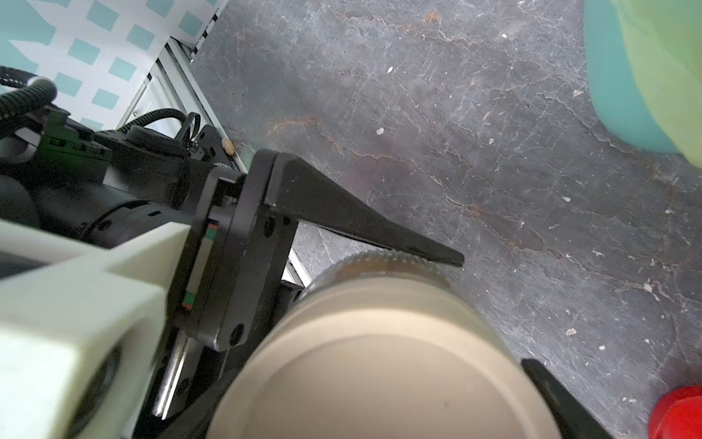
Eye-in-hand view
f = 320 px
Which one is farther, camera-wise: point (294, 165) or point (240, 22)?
point (240, 22)
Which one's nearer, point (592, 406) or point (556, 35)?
point (592, 406)
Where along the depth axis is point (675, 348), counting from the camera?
18.3 centimeters
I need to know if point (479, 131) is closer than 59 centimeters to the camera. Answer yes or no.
yes
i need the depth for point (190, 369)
12.7 centimeters
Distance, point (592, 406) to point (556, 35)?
25.8 centimeters
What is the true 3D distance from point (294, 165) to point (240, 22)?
43.4 centimeters
